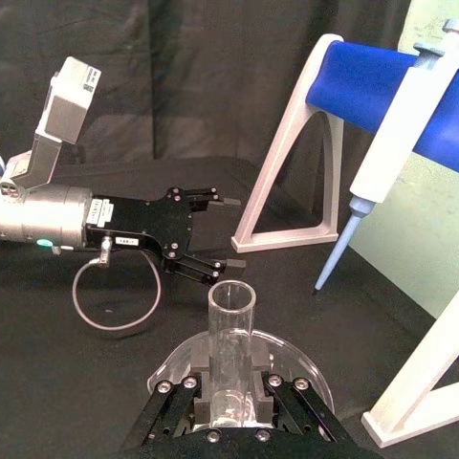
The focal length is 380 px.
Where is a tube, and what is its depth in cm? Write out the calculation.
Position in the image: (231, 296)
Edges: (209, 353), (250, 353)
Apparent size = 250 - 209 = 41 px
Real size: about 1.5 cm
Distance = focal length * real size / apparent size = 380 * 1.5 / 41 = 13.9 cm
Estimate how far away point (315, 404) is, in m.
0.128
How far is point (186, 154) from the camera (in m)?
0.832
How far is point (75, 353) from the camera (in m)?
0.357
